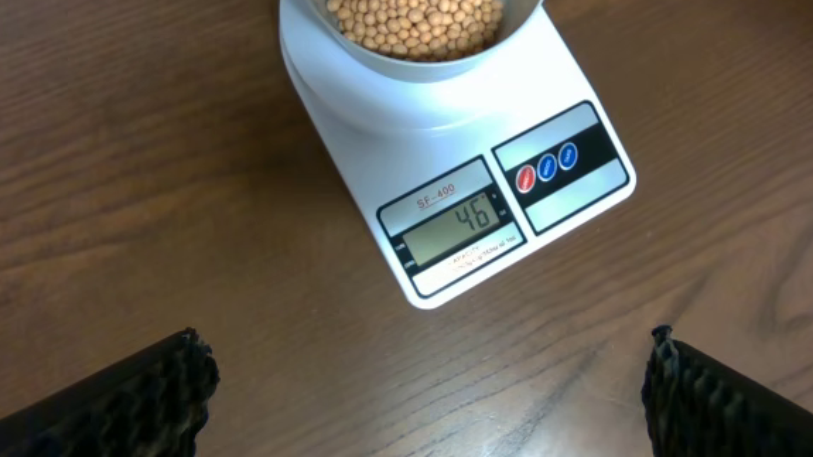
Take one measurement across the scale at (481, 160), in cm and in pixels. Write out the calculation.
Actual size ≈ 15.0 cm
Edge pixels: (332, 155), (558, 35)
Size in the image = √((558 − 332)² + (155 − 35)²) = 256 px
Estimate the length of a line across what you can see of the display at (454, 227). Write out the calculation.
Actual size ≈ 5.1 cm
Edge pixels: (410, 250), (492, 208)
Size in the image = √((492 − 410)² + (250 − 208)²) = 92 px
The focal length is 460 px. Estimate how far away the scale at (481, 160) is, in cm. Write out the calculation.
Distance from the camera = focal length × actual size / size in the image = 460 × 15.0 / 256 = 27.0 cm
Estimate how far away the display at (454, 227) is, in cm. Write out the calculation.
Distance from the camera = focal length × actual size / size in the image = 460 × 5.1 / 92 = 25.5 cm
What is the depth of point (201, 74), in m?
0.27
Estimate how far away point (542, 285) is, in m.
0.27
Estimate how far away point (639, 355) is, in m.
0.27
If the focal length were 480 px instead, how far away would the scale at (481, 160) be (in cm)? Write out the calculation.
Distance from the camera = focal length × actual size / size in the image = 480 × 15.0 / 256 = 28.1 cm
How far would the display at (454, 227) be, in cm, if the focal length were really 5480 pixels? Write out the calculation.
Distance from the camera = focal length × actual size / size in the image = 5480 × 5.1 / 92 = 303.8 cm
